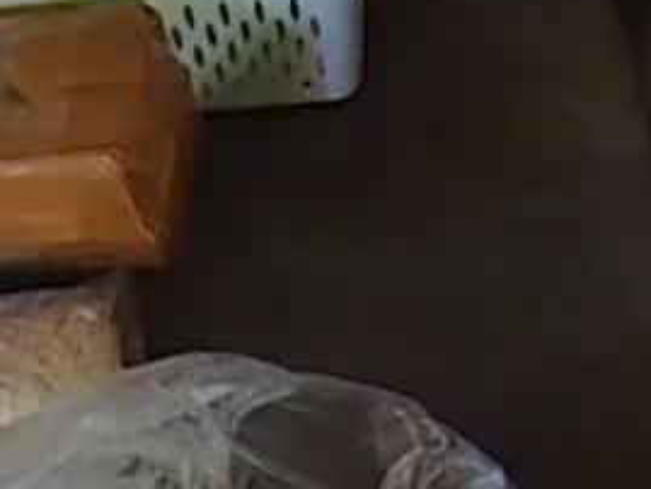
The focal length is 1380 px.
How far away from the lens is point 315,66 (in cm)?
69.3

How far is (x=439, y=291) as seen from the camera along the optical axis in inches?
24.19

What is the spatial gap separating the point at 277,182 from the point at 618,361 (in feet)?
0.636

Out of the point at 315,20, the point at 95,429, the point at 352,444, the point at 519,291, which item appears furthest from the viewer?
the point at 315,20

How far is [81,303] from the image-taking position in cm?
60.1

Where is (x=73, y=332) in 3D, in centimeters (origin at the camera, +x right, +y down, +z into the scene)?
(-10.4, 3.7, 58.8)

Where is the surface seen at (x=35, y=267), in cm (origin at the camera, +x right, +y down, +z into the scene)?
(-12.7, 1.0, 62.2)

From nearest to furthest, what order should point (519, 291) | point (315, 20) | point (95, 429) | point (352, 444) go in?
point (95, 429), point (352, 444), point (519, 291), point (315, 20)

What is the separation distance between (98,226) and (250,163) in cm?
10.7

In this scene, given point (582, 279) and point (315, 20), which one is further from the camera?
point (315, 20)

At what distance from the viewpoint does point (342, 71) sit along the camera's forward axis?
695 millimetres

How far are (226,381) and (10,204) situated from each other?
6.55 inches

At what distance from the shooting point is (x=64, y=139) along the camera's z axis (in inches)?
22.86

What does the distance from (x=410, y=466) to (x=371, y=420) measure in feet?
0.074

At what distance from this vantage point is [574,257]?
0.610 metres

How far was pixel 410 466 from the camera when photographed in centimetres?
50.0

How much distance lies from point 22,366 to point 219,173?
0.471 feet

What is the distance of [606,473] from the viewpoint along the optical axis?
1.756 ft

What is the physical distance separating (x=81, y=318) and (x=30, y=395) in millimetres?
42

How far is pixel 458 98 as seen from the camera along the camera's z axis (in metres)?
0.686

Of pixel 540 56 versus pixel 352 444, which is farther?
pixel 540 56

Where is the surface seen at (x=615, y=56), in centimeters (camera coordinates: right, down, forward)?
(15.2, -9.9, 71.5)

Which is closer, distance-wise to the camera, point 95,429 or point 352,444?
point 95,429
